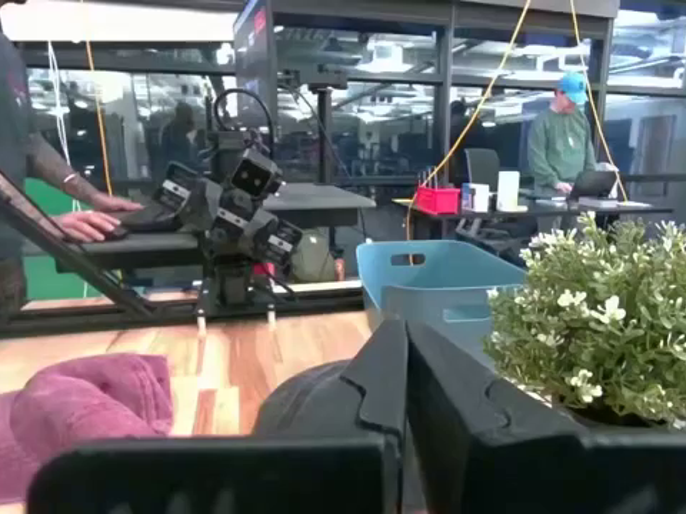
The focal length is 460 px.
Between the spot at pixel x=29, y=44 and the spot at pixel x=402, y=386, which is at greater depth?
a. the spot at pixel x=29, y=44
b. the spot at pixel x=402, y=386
a
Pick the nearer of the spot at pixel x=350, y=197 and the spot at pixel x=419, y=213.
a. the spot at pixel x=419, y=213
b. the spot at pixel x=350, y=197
b
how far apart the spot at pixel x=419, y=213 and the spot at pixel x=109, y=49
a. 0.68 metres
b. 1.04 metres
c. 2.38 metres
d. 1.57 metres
c
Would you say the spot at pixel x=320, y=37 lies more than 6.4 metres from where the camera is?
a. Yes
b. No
b
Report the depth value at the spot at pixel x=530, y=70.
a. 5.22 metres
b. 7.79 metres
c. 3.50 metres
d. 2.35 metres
c
